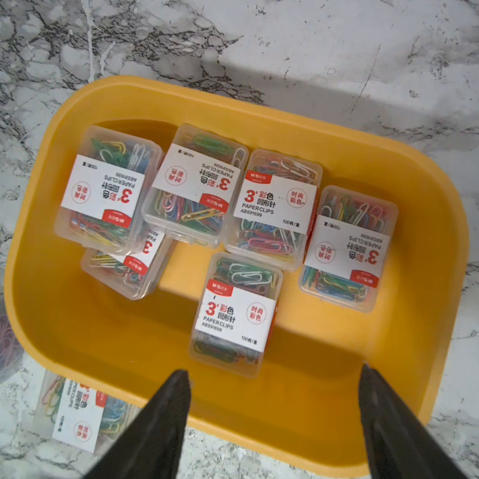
Looking through the wrist camera, the vertical separation between the gripper's forward line and the box at pixel 452,241 is 1.0 cm up.
Along the gripper's pointing direction, the box at pixel 452,241 lies ahead of the fingertips by 7.3 cm.
The lateral move that lines the hand up with the box at pixel 452,241 is 9.3 cm right.
